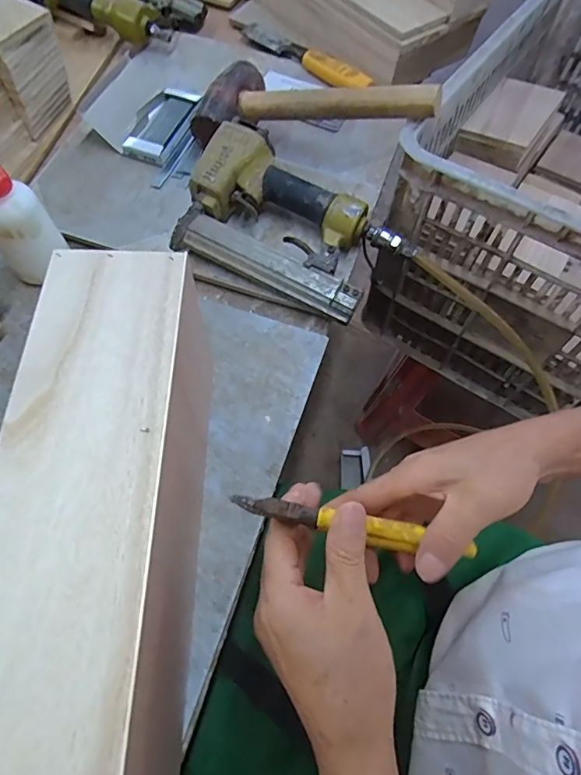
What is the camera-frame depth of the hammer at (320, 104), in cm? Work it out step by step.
Edges: (191, 118), (440, 88)
Physical span across the view ≈ 28.6 cm
Span in pixels = √((440 - 191)² + (118 - 88)²) = 251 px
Focal length ≈ 460 px
Distance = focal length × physical span / span in pixels = 460 × 28.6 / 251 = 52.4 cm
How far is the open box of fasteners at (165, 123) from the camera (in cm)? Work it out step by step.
Edges: (180, 91), (146, 162)
Physical span across the view ≈ 10.2 cm
Span in pixels = √((180 - 146)² + (162 - 91)²) = 79 px
Distance = focal length × physical span / span in pixels = 460 × 10.2 / 79 = 59.4 cm
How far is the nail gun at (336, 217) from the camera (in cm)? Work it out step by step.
Edges: (196, 162), (398, 250)
Physical span across the view ≈ 24.2 cm
Span in pixels = √((398 - 196)² + (250 - 162)²) = 220 px
Distance = focal length × physical span / span in pixels = 460 × 24.2 / 220 = 50.6 cm
